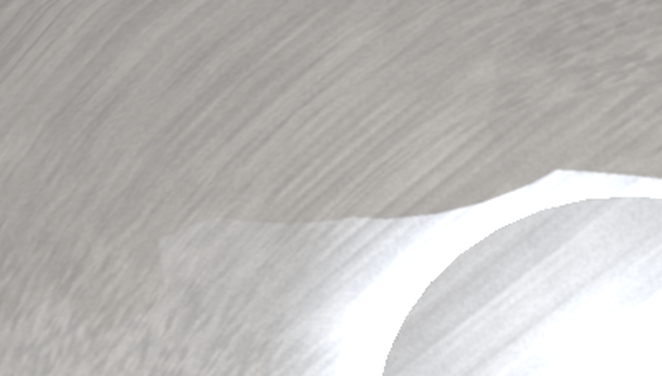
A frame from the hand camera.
(1) Does the spot at 161,113 lie beyond 2.6 in of the camera? True or false?
Solution: True.
(2) Compute the depth difference, the spot at 474,262 minus the spot at 560,17. Answer in inches. Digits only.
Solution: 0.9
(3) Okay, how far behind the spot at 138,128 does the spot at 229,255 sit? Answer in inches. Digits only.
Solution: 0.8
(4) Tell me how far into the scene the spot at 45,277 sits, measured from the camera. Answer in inches. Digits only.
Solution: 5.5
(5) How much distance separates the camera from the spot at 606,161? Answer in inches. Digits only.
Solution: 6.0
(6) What's the distance between the spot at 138,128 and the spot at 560,17? Answer in inches. Digits only.
Solution: 2.0
